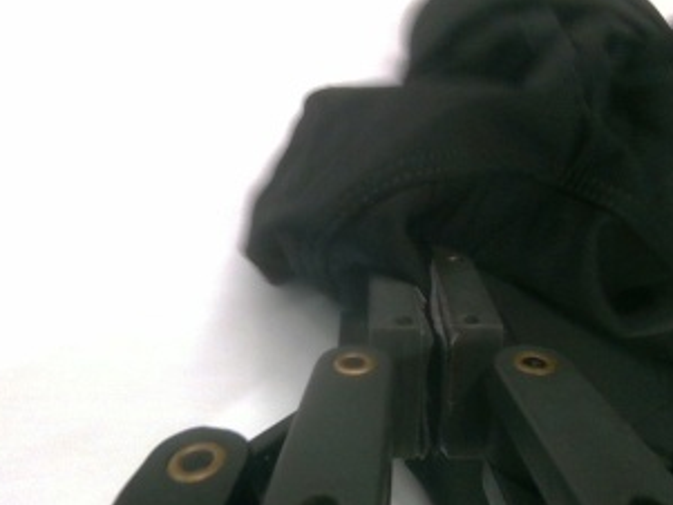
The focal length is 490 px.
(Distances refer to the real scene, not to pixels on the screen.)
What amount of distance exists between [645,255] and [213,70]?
167mm

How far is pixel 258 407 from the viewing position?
0.14 meters

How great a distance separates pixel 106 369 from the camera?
130 millimetres

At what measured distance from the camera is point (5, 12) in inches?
6.71

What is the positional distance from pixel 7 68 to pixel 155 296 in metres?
0.09

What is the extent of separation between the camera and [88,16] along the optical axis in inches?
7.11

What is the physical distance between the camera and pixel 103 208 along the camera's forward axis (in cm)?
15.1

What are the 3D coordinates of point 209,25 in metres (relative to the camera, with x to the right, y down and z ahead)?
(-0.050, -0.091, 0.198)

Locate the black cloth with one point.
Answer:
(586, 179)

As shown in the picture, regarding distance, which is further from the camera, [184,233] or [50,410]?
[184,233]

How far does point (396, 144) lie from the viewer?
0.10 m

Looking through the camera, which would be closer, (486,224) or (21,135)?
(486,224)

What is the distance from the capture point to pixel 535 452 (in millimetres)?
58

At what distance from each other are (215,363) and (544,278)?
99 millimetres

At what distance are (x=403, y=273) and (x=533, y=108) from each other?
5.6cm

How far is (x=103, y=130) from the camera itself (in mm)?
163

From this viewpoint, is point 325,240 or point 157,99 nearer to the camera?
point 325,240

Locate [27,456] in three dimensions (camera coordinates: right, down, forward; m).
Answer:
(-0.072, 0.048, 0.117)
